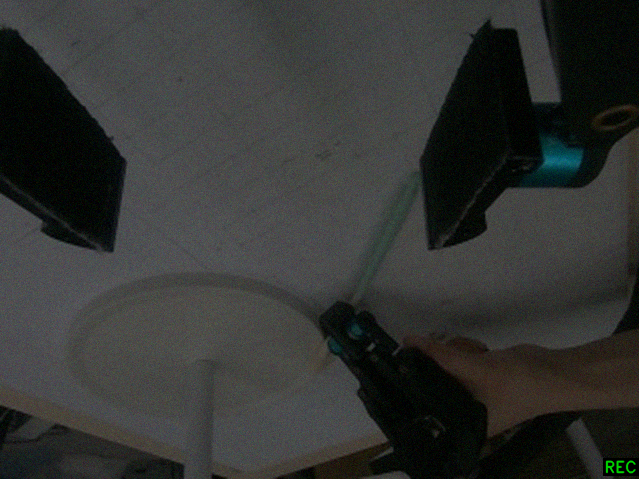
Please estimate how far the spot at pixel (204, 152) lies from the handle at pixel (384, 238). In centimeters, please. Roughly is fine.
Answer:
13 centimeters
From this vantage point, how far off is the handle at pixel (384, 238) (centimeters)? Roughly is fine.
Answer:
29 centimeters
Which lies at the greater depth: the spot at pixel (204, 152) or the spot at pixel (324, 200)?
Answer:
the spot at pixel (324, 200)
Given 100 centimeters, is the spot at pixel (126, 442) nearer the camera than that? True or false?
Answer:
true
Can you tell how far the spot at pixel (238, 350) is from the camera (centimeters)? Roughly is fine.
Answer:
35 centimeters
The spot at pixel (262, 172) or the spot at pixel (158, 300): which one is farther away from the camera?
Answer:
the spot at pixel (158, 300)
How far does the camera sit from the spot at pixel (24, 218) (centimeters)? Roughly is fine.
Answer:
25 centimeters
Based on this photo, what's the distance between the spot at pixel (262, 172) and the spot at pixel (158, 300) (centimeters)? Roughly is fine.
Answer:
12 centimeters
